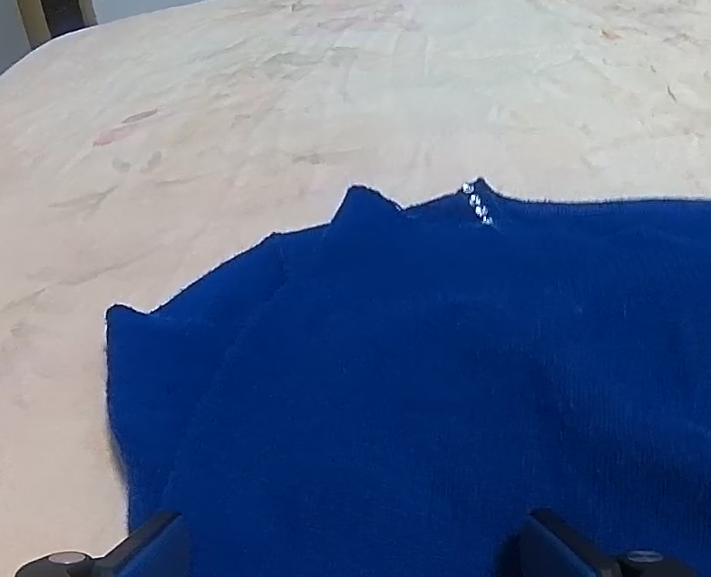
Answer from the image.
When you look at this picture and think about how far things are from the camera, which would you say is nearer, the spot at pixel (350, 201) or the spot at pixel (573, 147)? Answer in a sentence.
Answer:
The spot at pixel (350, 201) is nearer the lens.
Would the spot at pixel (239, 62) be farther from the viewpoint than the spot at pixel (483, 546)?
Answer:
yes
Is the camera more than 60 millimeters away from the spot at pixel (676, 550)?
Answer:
yes
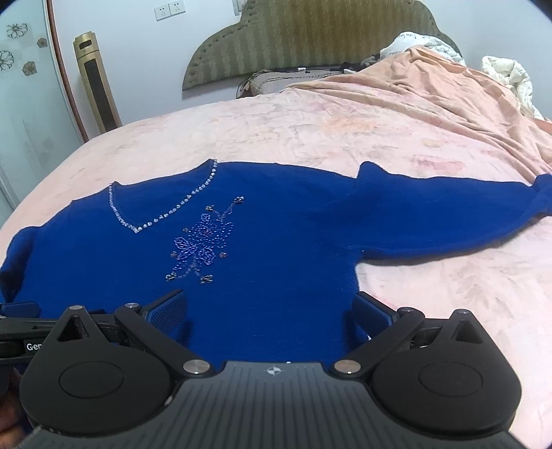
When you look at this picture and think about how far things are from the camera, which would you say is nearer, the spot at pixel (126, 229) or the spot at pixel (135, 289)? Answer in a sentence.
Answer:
The spot at pixel (135, 289) is nearer the lens.
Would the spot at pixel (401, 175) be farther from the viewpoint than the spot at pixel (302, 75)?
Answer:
no
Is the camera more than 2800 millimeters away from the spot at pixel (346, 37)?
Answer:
no
